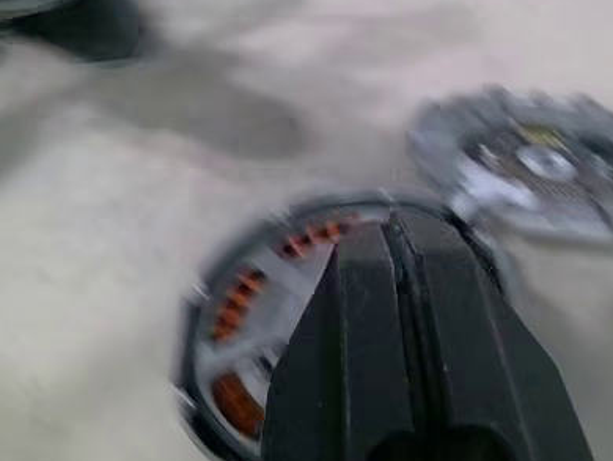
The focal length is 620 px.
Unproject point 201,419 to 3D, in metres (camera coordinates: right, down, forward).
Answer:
(-0.023, 0.042, 0.141)

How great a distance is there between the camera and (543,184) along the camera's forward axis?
16.1 centimetres

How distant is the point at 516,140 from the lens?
0.571ft

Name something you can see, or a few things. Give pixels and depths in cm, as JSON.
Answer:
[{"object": "silvery notched disc", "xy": [557, 164], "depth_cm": 16.4}]

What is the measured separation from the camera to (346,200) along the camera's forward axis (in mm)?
166

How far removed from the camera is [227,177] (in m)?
0.208

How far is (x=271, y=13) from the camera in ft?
0.880

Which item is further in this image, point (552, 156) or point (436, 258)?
point (552, 156)

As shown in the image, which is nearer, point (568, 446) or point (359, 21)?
point (568, 446)

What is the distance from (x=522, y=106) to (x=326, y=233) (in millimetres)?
76

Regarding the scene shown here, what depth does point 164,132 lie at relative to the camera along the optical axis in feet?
0.766

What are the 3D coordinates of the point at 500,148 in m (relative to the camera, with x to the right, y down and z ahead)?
(0.055, -0.023, 0.173)

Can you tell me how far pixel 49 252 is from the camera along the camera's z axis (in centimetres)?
21.1

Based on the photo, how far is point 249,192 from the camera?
19.9 centimetres

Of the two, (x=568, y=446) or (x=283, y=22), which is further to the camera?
(x=283, y=22)

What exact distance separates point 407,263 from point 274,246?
0.086 metres

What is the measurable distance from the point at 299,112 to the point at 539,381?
167 millimetres

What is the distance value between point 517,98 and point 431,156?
3.7cm
